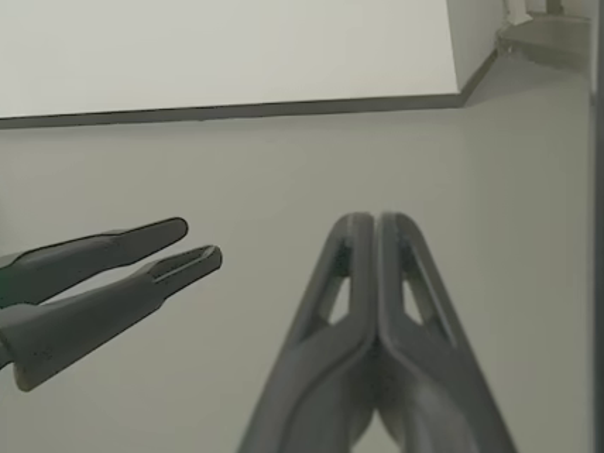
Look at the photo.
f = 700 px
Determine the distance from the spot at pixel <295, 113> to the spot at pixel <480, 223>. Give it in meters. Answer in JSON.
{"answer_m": 1.08}
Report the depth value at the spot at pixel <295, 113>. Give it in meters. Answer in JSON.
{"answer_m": 2.32}
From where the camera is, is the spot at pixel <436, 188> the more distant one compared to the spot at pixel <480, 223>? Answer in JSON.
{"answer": true}
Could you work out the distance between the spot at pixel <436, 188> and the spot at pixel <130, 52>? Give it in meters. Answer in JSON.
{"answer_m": 1.27}
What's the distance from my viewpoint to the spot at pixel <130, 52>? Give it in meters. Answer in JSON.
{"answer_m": 2.35}
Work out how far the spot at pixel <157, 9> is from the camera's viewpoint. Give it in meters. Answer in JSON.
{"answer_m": 2.28}
